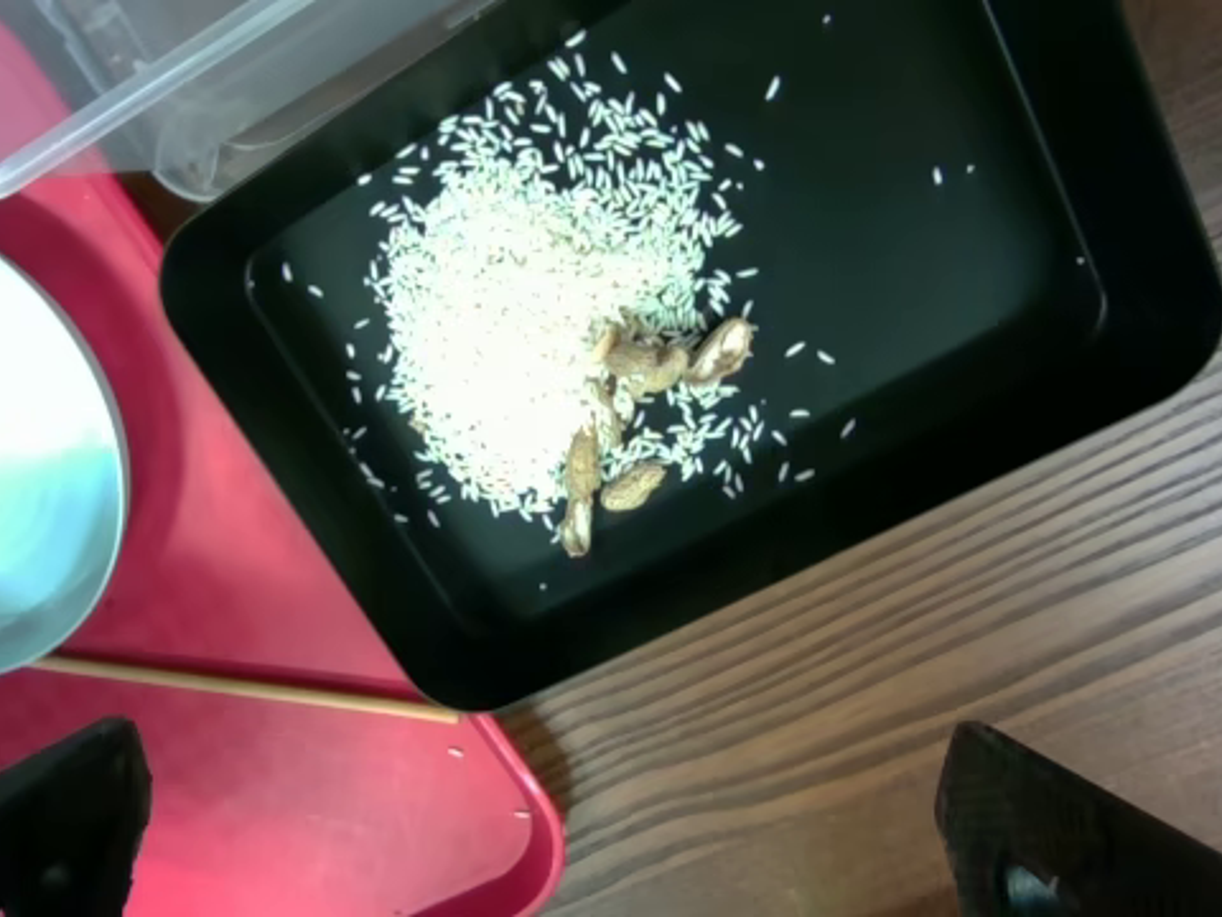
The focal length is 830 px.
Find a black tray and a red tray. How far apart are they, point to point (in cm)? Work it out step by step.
Black tray: at (1004, 291), depth: about 26.5 cm
Red tray: at (332, 813), depth: about 35.3 cm
Difference in the image plane: about 31.6 cm
Depth difference = 35.3 - 26.5 = 8.8 cm
Total distance = sqrt(difference in the image plane^2 + depth difference^2) = sqrt(31.6^2 + 8.8^2) = 32.8 cm
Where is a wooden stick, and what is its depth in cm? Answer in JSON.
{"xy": [72, 666], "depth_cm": 34.2}
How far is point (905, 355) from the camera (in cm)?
27.4
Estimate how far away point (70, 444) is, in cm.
30.8
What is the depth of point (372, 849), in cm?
35.7
